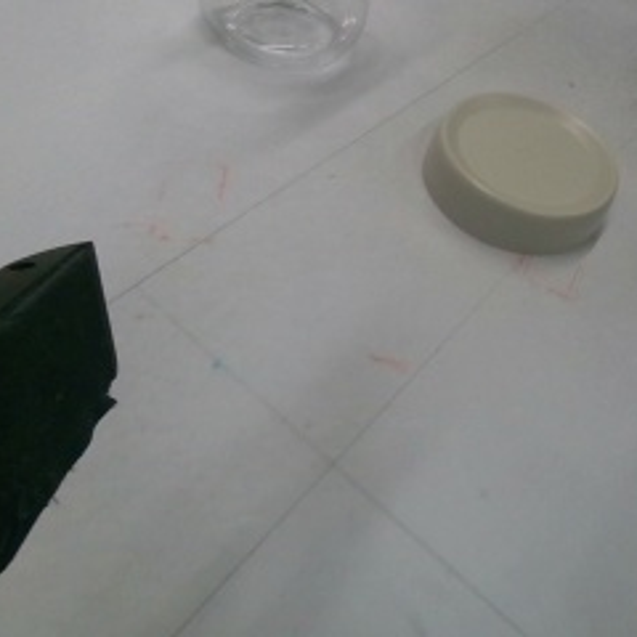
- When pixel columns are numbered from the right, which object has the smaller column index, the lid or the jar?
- The lid
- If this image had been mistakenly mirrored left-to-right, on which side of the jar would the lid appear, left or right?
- Left
